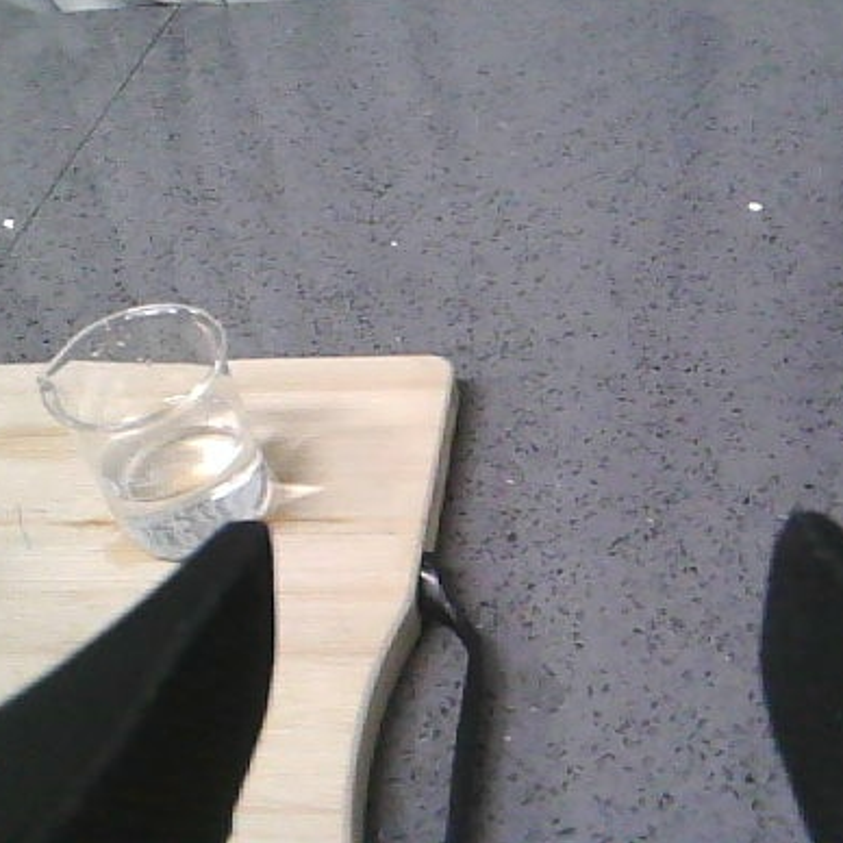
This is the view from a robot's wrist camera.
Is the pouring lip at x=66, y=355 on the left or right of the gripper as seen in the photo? left
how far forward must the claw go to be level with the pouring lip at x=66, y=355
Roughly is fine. 7in
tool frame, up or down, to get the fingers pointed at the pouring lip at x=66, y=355 down
